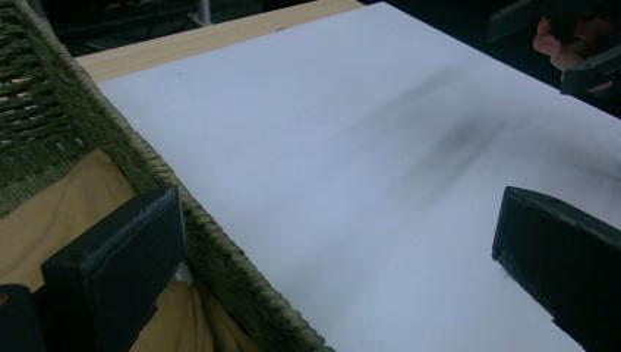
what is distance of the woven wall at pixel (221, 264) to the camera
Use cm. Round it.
Somewhere near 13 cm.
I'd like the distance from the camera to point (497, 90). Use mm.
About 485 mm.
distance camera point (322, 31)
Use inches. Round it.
It's roughly 20 in from the lens.
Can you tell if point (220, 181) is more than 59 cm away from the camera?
Nope.
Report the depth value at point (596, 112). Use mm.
Roughly 487 mm from the viewpoint.
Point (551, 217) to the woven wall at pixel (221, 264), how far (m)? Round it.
Approximately 0.11 m.
